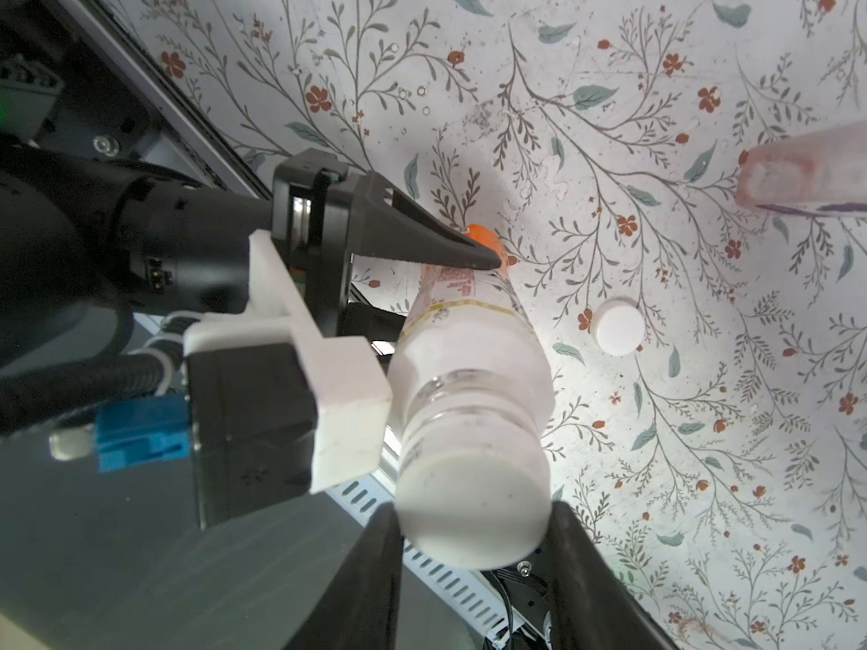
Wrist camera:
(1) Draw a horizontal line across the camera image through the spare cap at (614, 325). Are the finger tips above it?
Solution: No.
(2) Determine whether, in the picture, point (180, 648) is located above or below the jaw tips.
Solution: Below.
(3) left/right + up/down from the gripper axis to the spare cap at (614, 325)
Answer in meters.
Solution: 0.107 meters right; 0.043 meters down.
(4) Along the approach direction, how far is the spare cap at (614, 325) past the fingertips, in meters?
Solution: 0.189 meters.
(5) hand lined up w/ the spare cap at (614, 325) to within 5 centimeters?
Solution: No.
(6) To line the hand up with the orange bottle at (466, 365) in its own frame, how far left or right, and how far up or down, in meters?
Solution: 0.003 meters left; 0.028 meters up.
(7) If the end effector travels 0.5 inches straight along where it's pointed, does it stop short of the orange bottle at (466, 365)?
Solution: Yes.
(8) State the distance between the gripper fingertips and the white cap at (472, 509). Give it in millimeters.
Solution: 11 millimeters.
